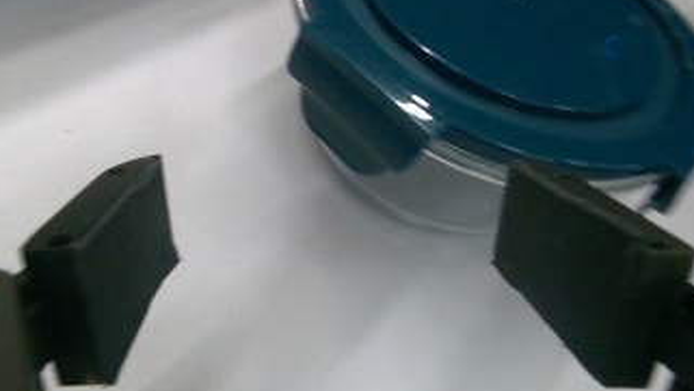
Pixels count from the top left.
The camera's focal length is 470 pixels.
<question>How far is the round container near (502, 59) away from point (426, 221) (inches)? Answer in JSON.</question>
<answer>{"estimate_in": 2.5}</answer>
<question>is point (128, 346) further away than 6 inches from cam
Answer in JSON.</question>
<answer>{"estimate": false}</answer>
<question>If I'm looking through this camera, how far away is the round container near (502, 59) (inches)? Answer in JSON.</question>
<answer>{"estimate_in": 5.8}</answer>
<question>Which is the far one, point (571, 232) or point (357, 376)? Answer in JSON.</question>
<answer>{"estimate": "point (357, 376)"}</answer>
